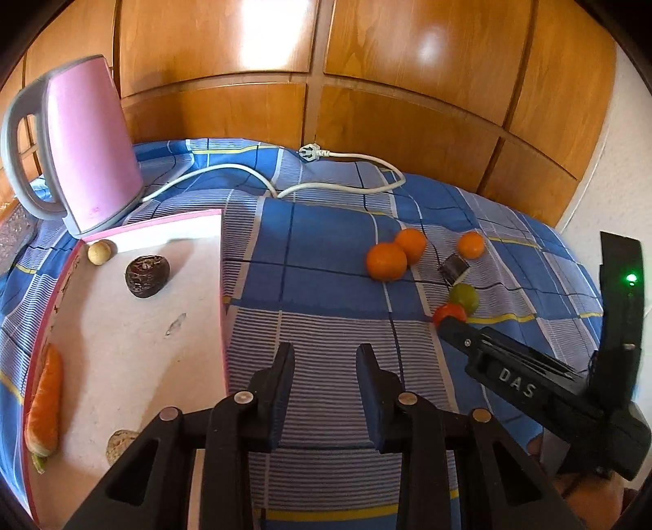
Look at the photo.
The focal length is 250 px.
foreground pick, point (355, 131) vs point (274, 208):
Point (274, 208)
foreground pick, point (495, 306) vs point (187, 147):
Point (495, 306)
foreground pick, point (256, 377) vs point (387, 165):
Point (256, 377)
point (237, 105) z distance from camera:
12.8 in
point (274, 208) / point (387, 165) distance:
8.1 in
